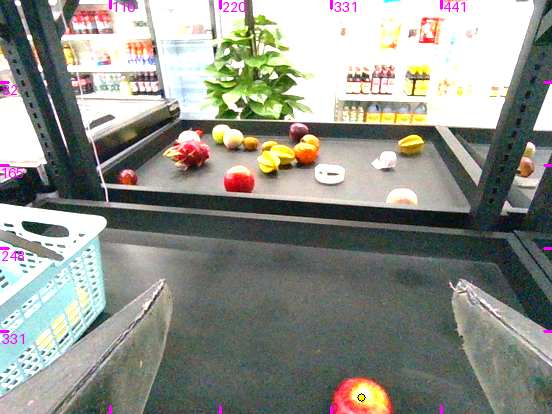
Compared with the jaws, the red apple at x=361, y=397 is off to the right.
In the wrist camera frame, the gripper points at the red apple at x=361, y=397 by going down.
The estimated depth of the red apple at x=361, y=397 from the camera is 455 mm.
